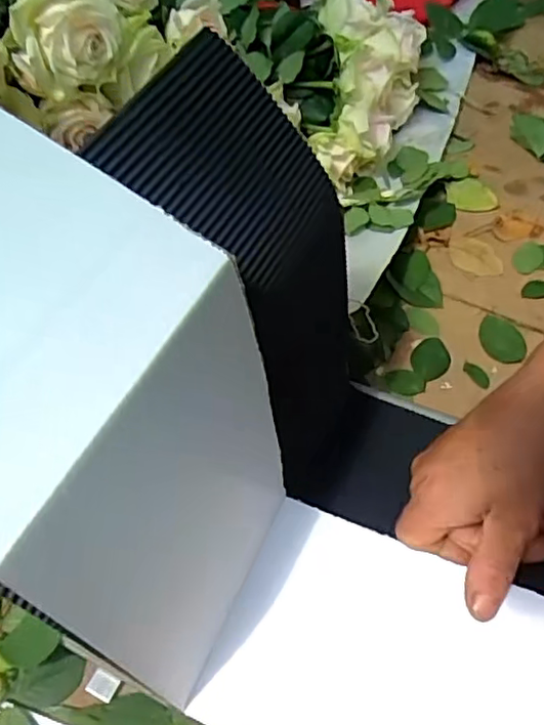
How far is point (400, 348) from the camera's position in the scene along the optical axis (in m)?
0.460

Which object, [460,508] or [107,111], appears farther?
[107,111]

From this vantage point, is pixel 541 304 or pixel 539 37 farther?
pixel 539 37

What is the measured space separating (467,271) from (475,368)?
9.1cm

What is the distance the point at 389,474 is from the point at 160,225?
24.8 cm

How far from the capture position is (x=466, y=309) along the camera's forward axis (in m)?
0.472

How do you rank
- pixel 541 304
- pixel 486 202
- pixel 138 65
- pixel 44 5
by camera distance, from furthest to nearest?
1. pixel 486 202
2. pixel 541 304
3. pixel 138 65
4. pixel 44 5

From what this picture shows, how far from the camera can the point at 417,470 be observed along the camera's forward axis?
32.9 cm

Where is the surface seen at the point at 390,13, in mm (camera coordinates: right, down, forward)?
(110, -322, 579)

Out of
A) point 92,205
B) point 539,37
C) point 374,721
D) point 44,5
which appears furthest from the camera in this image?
point 539,37

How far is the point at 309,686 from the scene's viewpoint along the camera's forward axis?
0.310m

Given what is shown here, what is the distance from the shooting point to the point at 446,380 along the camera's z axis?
1.447 ft

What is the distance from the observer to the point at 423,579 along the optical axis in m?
0.334

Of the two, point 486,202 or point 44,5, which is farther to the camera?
point 486,202

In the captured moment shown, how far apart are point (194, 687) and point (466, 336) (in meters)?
0.294

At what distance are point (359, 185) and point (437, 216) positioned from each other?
77 mm

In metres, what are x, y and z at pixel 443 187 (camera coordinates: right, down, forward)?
(0.149, -0.152, 0.546)

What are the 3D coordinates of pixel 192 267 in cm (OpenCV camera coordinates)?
(-2.8, -3.3, 22.3)

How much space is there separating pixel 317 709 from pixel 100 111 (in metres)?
0.378

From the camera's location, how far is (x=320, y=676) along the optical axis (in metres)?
0.313

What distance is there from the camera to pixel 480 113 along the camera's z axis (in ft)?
2.003

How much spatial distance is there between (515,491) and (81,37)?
0.353m

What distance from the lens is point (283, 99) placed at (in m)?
0.575
